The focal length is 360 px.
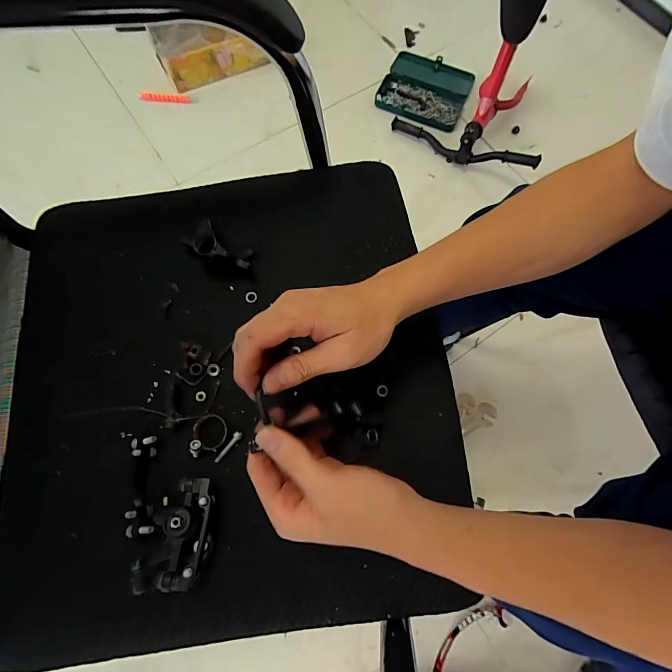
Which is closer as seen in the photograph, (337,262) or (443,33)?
(337,262)

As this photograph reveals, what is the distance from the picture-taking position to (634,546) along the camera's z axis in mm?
227

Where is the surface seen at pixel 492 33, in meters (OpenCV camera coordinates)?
(0.480, -0.930, 1.100)

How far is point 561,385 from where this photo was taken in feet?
2.709

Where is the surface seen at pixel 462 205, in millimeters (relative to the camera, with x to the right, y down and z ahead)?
(377, -388, 1065)

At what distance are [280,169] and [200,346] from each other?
84.4 centimetres

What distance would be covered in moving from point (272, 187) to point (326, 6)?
1.218 metres

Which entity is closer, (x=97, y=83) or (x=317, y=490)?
(x=317, y=490)

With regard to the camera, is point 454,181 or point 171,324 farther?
point 454,181

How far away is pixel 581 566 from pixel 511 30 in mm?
987

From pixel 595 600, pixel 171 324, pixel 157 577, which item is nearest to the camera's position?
pixel 595 600

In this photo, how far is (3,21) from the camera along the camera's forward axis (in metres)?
0.250

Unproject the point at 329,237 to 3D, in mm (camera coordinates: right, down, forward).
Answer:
(-7, -110, 402)

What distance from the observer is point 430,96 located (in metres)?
1.044

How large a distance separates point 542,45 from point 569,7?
211 millimetres

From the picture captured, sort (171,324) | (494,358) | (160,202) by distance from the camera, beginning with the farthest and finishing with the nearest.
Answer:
(494,358) → (160,202) → (171,324)

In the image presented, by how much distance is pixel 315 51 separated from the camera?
1212mm

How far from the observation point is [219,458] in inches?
13.25

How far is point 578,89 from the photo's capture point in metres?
1.071

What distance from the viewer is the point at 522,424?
809mm

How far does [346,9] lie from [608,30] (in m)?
0.848

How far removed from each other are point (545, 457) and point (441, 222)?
28.11 inches

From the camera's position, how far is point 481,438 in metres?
0.797
